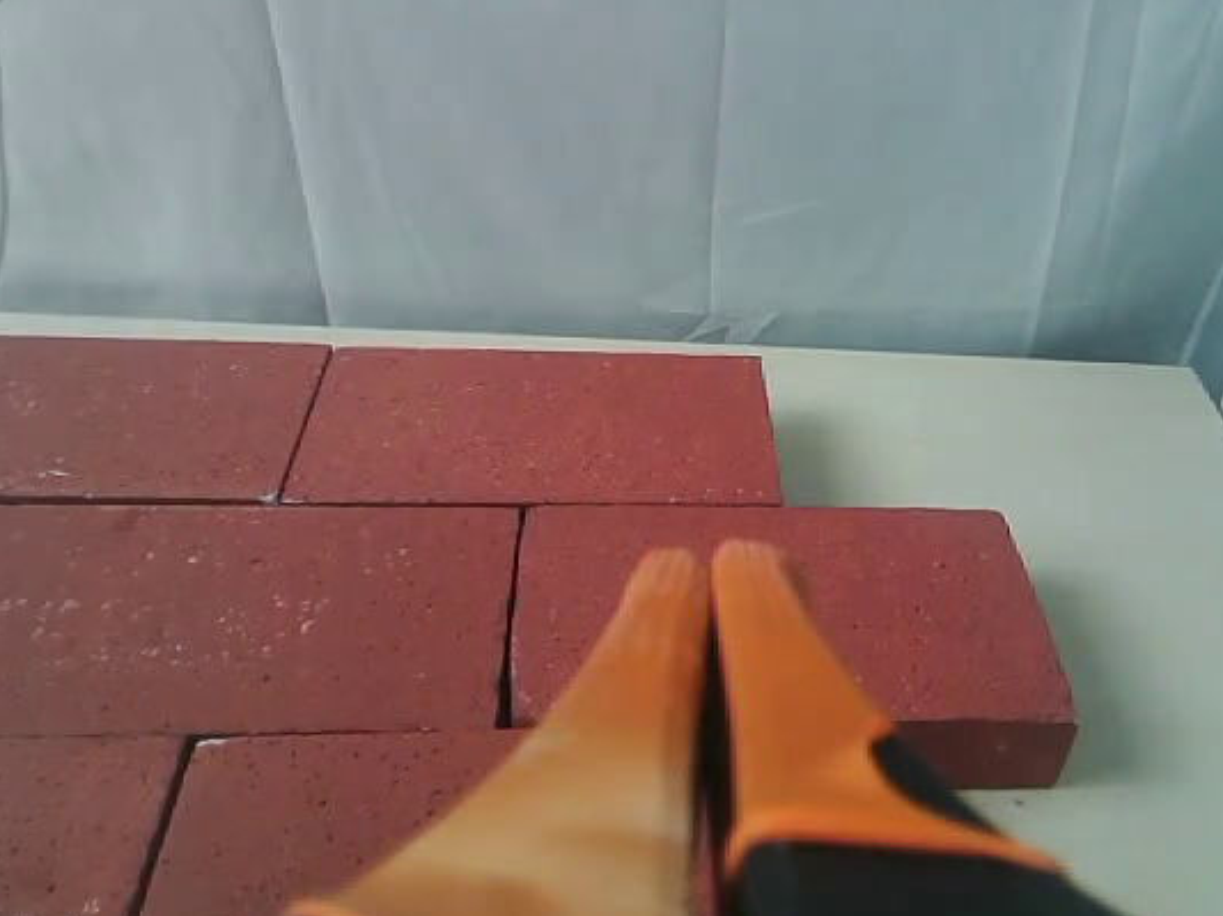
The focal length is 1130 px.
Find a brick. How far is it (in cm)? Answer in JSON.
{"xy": [466, 425], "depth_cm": 58.4}
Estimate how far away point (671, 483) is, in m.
0.561
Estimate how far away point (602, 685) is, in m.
0.087
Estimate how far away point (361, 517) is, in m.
0.529
